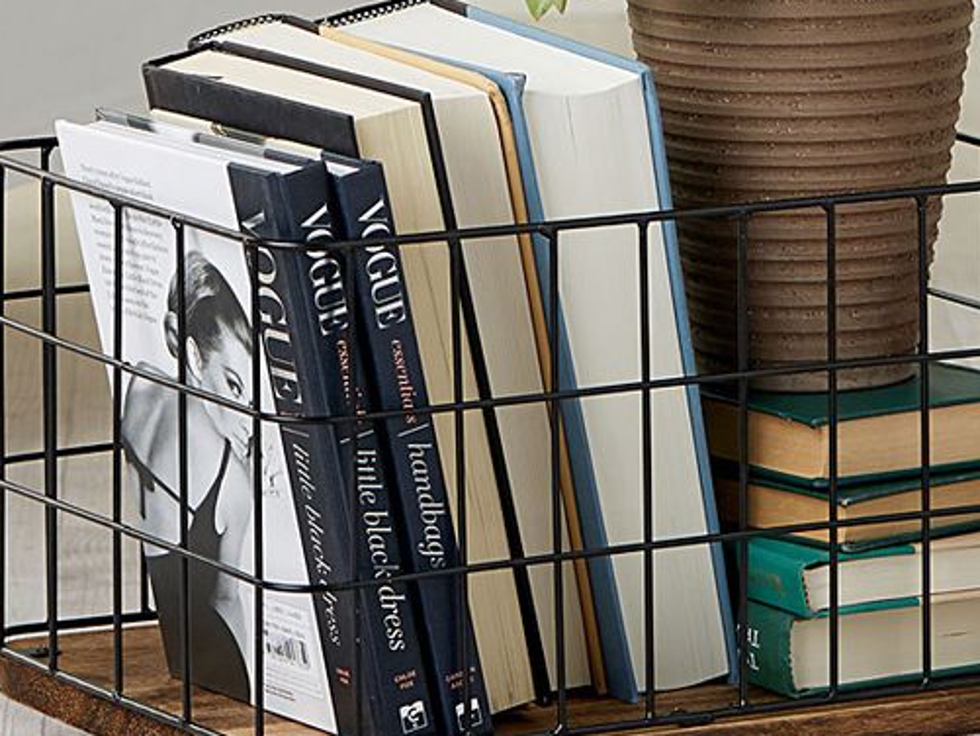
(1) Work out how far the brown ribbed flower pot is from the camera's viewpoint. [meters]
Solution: 1.5
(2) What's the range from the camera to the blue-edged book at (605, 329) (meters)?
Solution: 1.5
